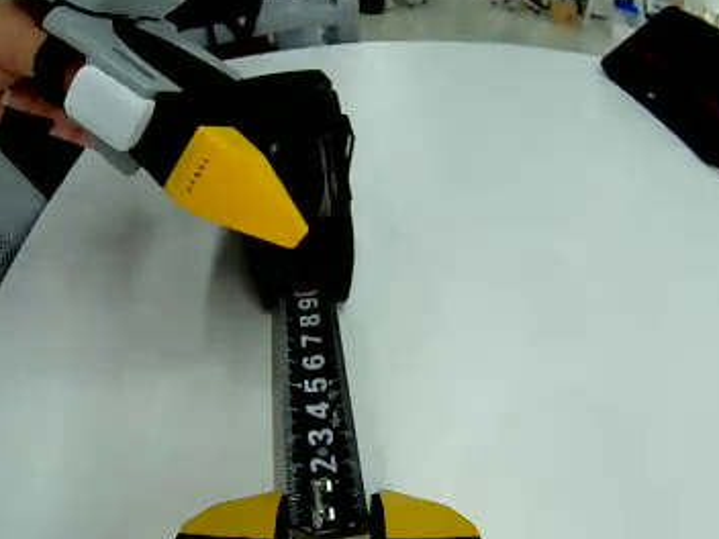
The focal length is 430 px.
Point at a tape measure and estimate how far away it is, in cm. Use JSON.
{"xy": [321, 458], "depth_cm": 11.8}
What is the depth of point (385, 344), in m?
0.176
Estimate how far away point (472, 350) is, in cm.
17.0
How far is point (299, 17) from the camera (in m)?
0.863
